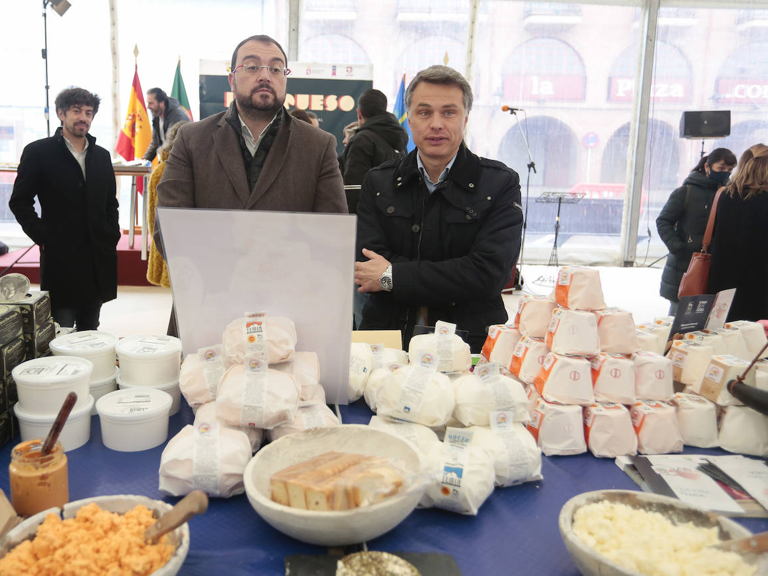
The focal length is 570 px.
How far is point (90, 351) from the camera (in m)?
1.41
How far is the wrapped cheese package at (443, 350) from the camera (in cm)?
133.6
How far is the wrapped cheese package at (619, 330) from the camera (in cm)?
138.2
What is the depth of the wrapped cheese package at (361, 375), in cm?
145.0
